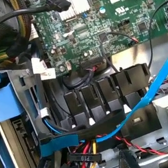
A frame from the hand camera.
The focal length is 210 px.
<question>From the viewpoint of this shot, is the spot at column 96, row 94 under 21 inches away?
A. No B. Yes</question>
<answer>B. Yes</answer>
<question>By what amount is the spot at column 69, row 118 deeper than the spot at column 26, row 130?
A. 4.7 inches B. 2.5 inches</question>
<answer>B. 2.5 inches</answer>
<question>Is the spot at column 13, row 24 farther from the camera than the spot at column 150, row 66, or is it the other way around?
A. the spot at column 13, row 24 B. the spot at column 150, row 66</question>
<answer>B. the spot at column 150, row 66</answer>
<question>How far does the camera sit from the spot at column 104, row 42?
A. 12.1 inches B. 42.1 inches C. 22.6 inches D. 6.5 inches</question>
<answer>A. 12.1 inches</answer>
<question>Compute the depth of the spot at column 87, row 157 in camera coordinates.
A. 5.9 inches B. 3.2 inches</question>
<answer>A. 5.9 inches</answer>
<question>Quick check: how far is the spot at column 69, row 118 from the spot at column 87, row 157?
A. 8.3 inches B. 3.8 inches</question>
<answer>B. 3.8 inches</answer>
